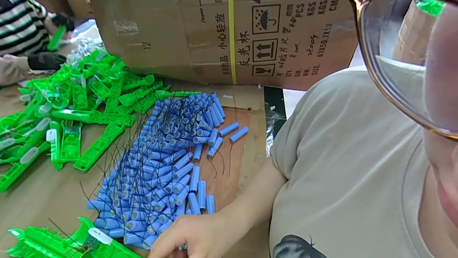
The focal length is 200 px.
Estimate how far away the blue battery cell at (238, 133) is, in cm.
59.0
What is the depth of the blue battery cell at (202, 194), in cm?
47.4
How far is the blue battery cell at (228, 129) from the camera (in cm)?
60.6
